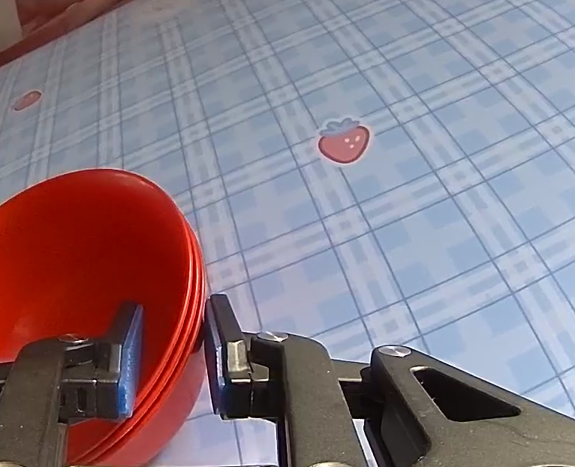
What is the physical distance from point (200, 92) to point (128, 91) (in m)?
0.06

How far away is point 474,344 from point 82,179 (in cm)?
14.2

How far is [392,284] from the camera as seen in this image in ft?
0.68

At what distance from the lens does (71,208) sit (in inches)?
7.01

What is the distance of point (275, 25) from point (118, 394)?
0.31 metres

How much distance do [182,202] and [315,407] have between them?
201mm

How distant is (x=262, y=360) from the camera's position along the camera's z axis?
0.338 ft

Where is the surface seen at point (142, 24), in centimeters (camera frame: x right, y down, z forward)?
(-11.5, -17.1, 42.7)

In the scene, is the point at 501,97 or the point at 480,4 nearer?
the point at 501,97

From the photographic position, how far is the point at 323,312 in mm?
207

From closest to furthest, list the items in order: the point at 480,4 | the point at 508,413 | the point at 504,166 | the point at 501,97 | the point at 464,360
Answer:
1. the point at 508,413
2. the point at 464,360
3. the point at 504,166
4. the point at 501,97
5. the point at 480,4

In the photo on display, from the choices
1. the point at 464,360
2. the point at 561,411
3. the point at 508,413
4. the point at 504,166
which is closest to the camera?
the point at 508,413

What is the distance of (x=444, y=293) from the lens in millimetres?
196

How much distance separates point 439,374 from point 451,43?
0.24 metres

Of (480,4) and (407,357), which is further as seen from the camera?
(480,4)

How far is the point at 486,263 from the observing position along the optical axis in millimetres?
198

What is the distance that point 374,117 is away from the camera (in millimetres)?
267

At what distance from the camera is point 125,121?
1.094ft

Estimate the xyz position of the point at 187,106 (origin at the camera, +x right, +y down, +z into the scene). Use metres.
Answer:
(-0.058, -0.075, 0.323)

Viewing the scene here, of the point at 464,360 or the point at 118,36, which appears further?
the point at 118,36

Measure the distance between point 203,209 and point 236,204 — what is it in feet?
0.06

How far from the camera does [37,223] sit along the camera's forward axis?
0.595 ft

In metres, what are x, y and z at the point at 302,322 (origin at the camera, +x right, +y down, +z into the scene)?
(0.006, 0.033, 0.207)
